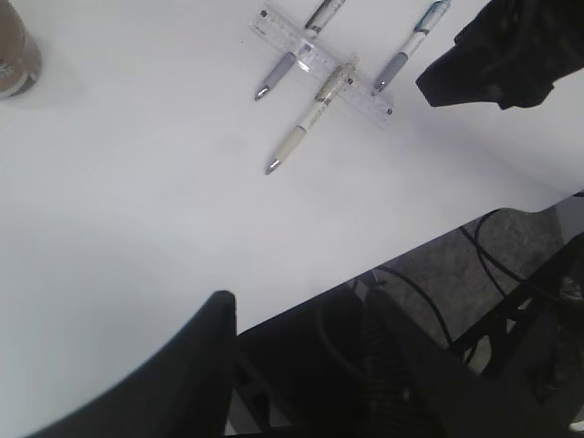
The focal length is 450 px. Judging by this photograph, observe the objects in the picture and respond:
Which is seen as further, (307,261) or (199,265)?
(307,261)

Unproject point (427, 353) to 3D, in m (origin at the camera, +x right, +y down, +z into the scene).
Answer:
(0.026, 0.028, 0.086)

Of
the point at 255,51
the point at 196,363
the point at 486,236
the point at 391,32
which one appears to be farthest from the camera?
the point at 486,236

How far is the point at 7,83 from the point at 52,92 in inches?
1.73

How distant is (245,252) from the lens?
0.404 meters

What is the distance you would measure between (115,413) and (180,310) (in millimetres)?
330

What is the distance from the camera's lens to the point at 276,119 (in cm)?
41.8

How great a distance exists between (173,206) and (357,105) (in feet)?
0.663

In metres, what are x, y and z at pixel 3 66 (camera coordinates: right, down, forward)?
(-0.190, -0.091, 0.297)

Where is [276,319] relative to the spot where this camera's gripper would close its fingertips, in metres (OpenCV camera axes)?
(-0.018, 0.077, 0.301)

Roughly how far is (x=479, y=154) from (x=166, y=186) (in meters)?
0.326

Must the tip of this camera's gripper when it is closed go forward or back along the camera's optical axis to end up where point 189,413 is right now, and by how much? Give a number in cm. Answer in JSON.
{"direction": "back", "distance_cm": 4.7}

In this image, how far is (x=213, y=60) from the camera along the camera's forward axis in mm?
403

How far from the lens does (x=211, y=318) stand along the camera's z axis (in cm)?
10.0

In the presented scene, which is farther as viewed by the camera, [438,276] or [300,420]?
[438,276]

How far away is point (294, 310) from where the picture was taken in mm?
421

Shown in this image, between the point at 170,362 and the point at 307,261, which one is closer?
the point at 170,362

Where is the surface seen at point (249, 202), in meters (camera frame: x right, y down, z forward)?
(-0.039, -0.002, 0.407)

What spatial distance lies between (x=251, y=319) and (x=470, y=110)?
1.037ft

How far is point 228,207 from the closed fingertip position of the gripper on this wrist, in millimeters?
288

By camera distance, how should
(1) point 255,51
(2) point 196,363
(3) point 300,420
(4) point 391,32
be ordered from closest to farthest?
(2) point 196,363, (1) point 255,51, (4) point 391,32, (3) point 300,420

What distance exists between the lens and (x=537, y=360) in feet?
1.644

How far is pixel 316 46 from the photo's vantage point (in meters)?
0.432

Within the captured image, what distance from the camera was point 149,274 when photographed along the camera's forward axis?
37.8cm

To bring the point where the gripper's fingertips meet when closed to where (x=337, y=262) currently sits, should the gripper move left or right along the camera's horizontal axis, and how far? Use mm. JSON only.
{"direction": "right", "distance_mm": 40}

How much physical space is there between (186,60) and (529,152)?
0.380m

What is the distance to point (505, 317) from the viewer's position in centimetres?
53.5
